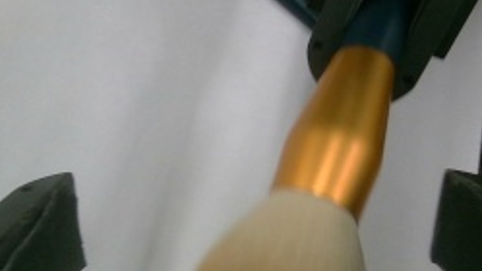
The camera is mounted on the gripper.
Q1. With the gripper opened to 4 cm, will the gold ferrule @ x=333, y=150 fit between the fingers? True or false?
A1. True

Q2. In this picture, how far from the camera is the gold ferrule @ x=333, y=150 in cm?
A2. About 9.7 cm

